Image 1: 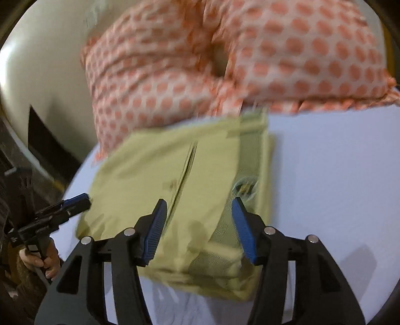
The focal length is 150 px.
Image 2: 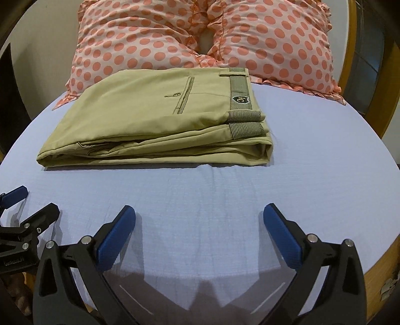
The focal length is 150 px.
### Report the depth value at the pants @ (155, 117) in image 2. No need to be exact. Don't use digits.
Thirteen centimetres.

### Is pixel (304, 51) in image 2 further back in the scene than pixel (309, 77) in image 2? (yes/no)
No.

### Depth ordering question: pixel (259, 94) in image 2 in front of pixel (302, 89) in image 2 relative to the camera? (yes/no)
Yes.

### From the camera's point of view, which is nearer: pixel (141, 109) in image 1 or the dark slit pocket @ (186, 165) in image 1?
The dark slit pocket @ (186, 165) in image 1.

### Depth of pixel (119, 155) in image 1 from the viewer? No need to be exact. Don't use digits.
Twenty-seven centimetres.

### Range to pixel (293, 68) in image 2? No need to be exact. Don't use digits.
Twenty-eight centimetres.

